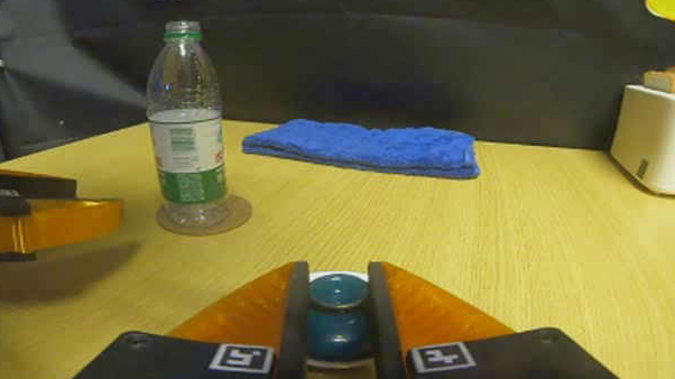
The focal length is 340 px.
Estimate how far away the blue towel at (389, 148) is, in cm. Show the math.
Actual size ≈ 32.1 cm
Edge pixels: (246, 138), (474, 155)
Size in pixels = √((474 − 246)² + (155 − 138)²) = 229 px
Depth = focal length × actual size / size in pixels = 340 × 32.1 / 229 = 47.7 cm
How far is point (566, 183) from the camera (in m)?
0.375
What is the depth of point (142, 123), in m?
0.713
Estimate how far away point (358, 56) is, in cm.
52.5
